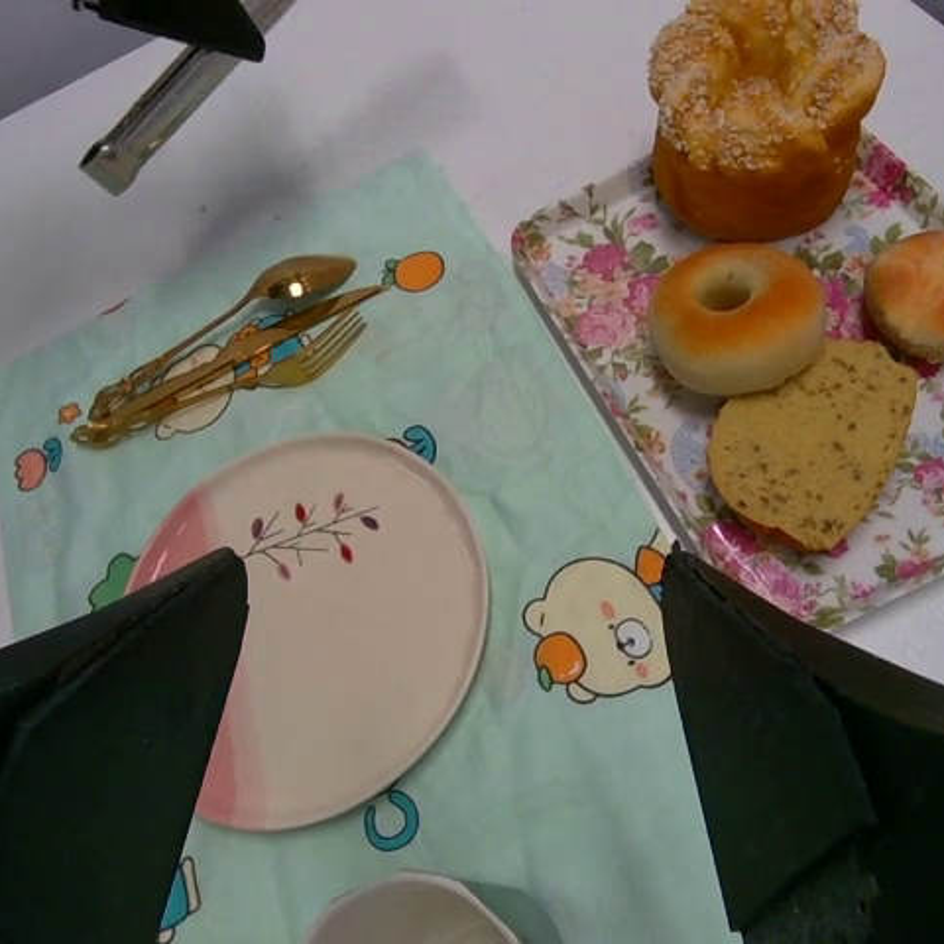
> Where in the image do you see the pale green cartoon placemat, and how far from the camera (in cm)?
<508, 453>, 42.1 centimeters
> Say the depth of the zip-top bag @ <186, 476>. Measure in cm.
Zip-top bag not found.
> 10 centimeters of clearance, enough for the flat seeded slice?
Yes.
